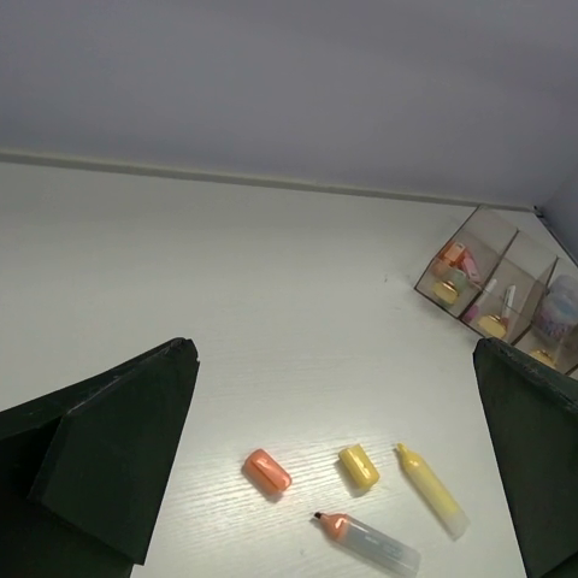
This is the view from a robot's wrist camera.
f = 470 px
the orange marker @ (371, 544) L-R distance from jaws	Right: 0.022 m.
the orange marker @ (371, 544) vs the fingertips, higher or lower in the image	Lower.
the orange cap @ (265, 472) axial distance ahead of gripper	0.058 m.
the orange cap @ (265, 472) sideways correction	Left: 0.071 m.
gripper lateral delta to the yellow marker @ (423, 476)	Right: 0.077 m.
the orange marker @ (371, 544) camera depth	0.408 m.
